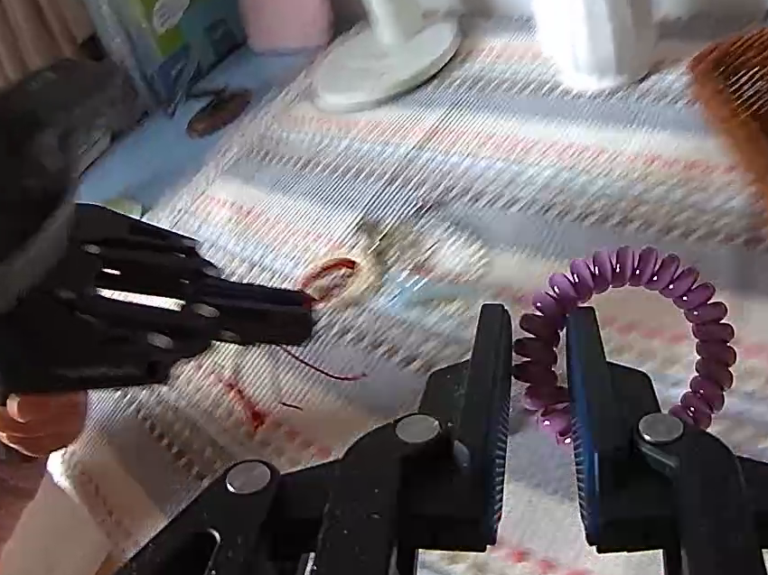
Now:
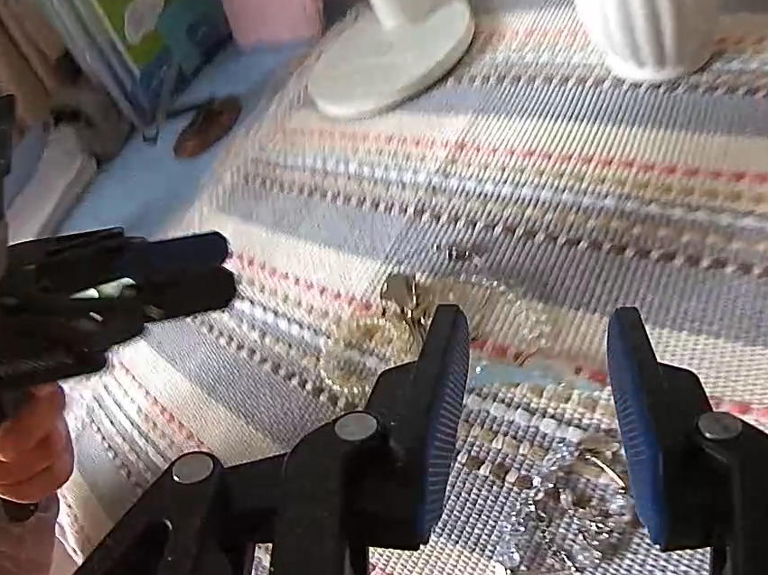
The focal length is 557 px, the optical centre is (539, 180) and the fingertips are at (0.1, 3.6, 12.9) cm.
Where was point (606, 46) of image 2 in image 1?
[559, 58]
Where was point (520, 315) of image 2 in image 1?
[463, 253]
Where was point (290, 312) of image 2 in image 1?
[276, 250]
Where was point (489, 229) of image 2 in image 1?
[448, 191]
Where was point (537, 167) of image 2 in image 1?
[493, 147]
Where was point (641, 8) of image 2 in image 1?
[587, 28]
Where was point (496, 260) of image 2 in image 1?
[450, 212]
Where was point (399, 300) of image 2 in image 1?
[368, 239]
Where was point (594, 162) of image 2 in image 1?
[540, 145]
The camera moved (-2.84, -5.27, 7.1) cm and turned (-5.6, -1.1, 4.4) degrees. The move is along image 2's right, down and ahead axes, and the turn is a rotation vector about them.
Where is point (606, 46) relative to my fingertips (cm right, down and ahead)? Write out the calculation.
Same point in image 1: (559, 58)
Lens distortion: small
Without the rotation = (559, 58) rotated by (5.6, 1.1, -4.4) degrees = (559, -2)
Disparity in y = -2 - 46 = -48 px
Pixels from centre = -2 - 180 = -182 px
Depth = (focal length * move down - pixels from centre * move ahead) / disparity = (557 * (-5.27) - (-182) * 7.1) / (-48) = (-2935.39 - (-1292.2)) / (-48) = -1643.19 / (-48) = 34.2 cm
Right of the camera ≈ 4.3 cm
Down from the camera ≈ -8.5 cm
Offset = (right, down, depth) - fingertips = (4.3, -8.5, 34.2) - (0.1, 3.6, 12.9) = (4.2, -12.1, 21.3) cm
Between the fingers? no
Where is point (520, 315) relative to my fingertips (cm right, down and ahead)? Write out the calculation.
Same point in image 1: (463, 253)
Lens distortion: small
Without the rotation = (463, 253) rotated by (5.6, 1.1, -4.4) degrees = (478, 203)
Disparity in y = 203 - 315 = -112 px
Pixels from centre = 203 - 180 = 23 px
Depth = (focal length * move down - pixels from centre * move ahead) / disparity = (557 * (-5.27) - 23 * 7.1) / (-112) = (-2935.39 - 163.3) / (-112) = -3098.69 / (-112) = 27.7 cm
Right of the camera ≈ -1.0 cm
Down from the camera ≈ 6.9 cm
Offset = (right, down, depth) - fingertips = (-1.0, 6.9, 27.7) - (0.1, 3.6, 12.9) = (-1.1, 3.3, 14.8) cm
Between the fingers? no
